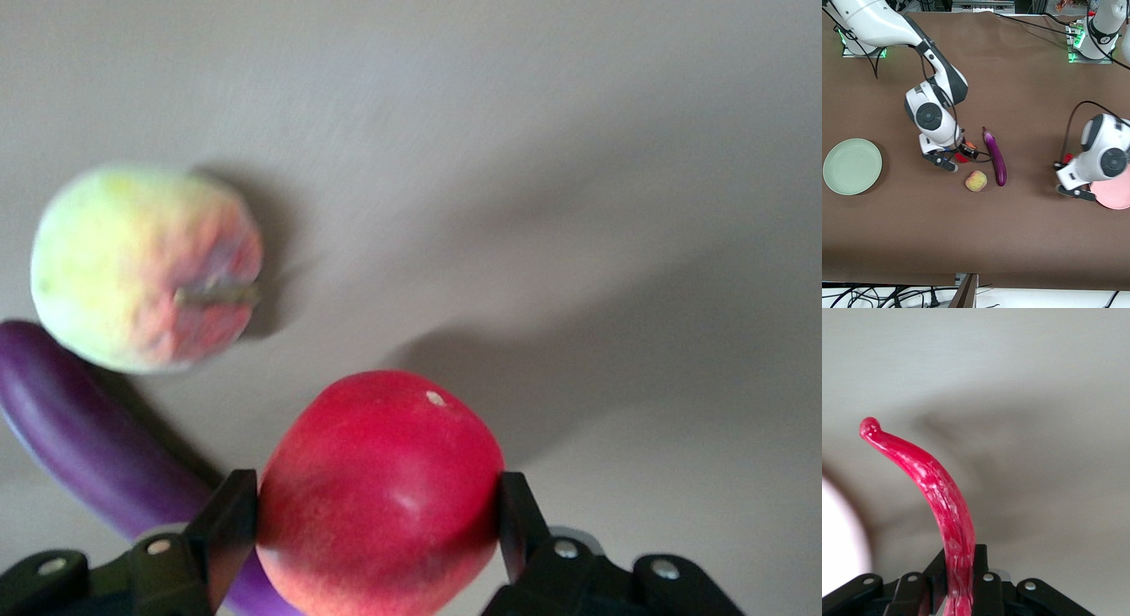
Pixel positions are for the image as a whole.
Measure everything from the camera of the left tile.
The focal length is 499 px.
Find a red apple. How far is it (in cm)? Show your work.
Pixel: (380, 495)
Edges: (261, 493), (495, 493)
Size in the image = 495 - 261 = 234 px
Actual size ≈ 6.7 cm
Depth = focal length · actual size / size in the image = 499 · 6.7 / 234 = 14.3 cm
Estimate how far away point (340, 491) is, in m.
0.132
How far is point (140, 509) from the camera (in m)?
0.225
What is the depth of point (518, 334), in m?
0.217
